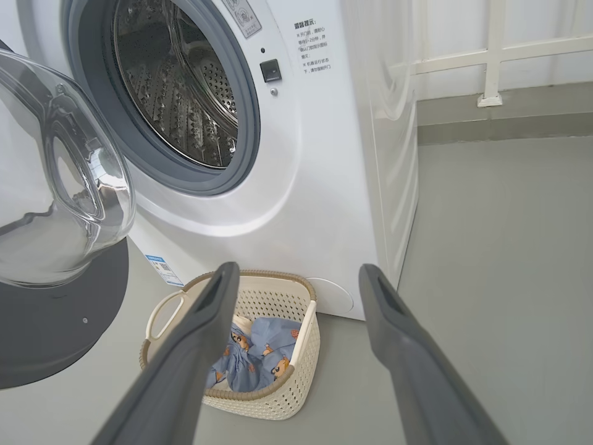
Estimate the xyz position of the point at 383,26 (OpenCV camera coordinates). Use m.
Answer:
(0.106, -0.238, 0.369)

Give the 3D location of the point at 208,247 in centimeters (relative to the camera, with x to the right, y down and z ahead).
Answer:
(-17.0, 5.0, 58.8)

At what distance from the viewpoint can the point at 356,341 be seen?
0.54 meters

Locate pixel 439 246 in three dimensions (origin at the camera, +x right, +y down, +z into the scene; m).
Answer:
(0.308, 0.052, 0.663)

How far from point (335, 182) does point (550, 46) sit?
912 millimetres

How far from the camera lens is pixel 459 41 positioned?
2.993ft

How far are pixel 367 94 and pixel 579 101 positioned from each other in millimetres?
909

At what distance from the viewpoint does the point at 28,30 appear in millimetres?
414

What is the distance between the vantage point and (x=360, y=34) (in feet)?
0.97

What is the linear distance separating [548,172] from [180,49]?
0.91 m

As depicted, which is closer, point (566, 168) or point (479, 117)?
point (566, 168)

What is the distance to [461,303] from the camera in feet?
1.79

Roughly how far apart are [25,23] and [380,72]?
1.639 feet

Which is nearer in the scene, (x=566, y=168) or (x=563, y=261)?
(x=563, y=261)

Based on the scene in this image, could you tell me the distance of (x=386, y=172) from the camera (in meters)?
0.44

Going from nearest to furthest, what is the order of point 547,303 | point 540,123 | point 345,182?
point 345,182, point 547,303, point 540,123

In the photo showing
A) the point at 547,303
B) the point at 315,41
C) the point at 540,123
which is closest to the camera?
the point at 315,41

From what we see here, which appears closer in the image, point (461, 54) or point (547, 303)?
point (547, 303)

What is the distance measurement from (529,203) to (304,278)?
0.56 m

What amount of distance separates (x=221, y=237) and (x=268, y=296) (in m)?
0.14

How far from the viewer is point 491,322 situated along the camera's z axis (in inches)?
19.86

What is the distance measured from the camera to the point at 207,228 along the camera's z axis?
0.56 meters

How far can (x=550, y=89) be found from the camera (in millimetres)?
939
